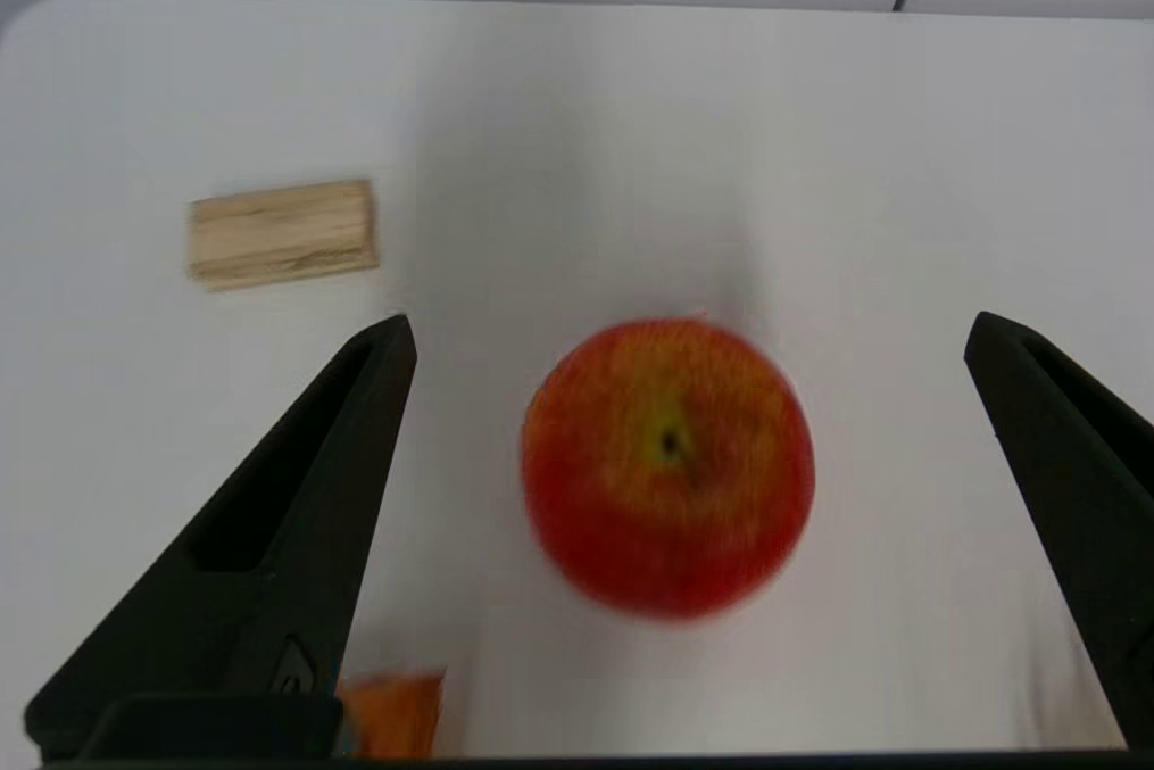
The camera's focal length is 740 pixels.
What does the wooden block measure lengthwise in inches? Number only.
2.5
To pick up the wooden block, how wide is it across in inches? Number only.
1.3
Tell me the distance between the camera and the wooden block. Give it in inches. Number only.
10.1
